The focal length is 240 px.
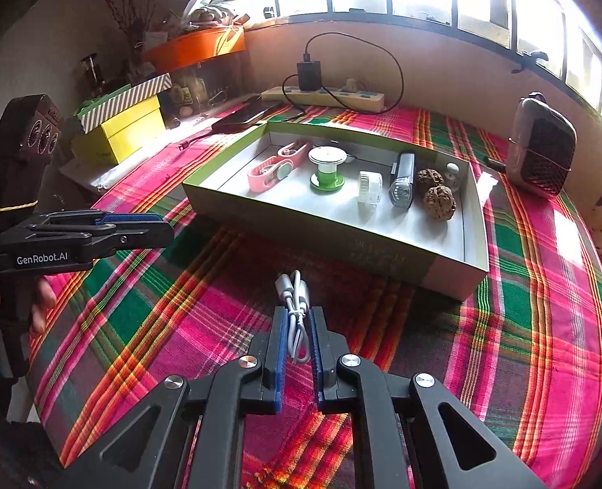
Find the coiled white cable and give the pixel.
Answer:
(295,305)

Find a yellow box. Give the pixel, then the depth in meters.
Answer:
(135, 135), 0.368 meters

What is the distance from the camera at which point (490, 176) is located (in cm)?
24.1

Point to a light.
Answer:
(402,180)

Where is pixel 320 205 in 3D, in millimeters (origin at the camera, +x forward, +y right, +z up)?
(206, 17, 34)

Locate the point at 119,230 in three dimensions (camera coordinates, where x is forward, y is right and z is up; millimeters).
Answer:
(119, -113, 10)

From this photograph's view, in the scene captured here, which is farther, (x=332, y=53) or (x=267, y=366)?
(x=332, y=53)

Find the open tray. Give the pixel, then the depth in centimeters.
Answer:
[375, 250], 14.0 centimeters

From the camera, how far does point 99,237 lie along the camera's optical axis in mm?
101

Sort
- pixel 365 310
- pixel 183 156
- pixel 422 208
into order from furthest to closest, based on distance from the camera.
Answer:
pixel 183 156 > pixel 422 208 > pixel 365 310

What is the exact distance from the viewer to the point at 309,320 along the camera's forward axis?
0.341 feet

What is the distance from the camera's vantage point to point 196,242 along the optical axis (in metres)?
0.191

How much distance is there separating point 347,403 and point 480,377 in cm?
10.9

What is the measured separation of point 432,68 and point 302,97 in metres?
0.293

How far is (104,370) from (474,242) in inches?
11.40

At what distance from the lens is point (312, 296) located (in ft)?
0.494

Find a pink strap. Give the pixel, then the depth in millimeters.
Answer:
[271, 170], 219 millimeters

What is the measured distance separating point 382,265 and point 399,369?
0.066 meters

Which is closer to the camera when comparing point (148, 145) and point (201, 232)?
point (201, 232)

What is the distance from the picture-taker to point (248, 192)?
8.88 inches

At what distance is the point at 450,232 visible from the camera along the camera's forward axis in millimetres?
175

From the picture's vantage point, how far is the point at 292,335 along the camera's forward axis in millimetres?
103
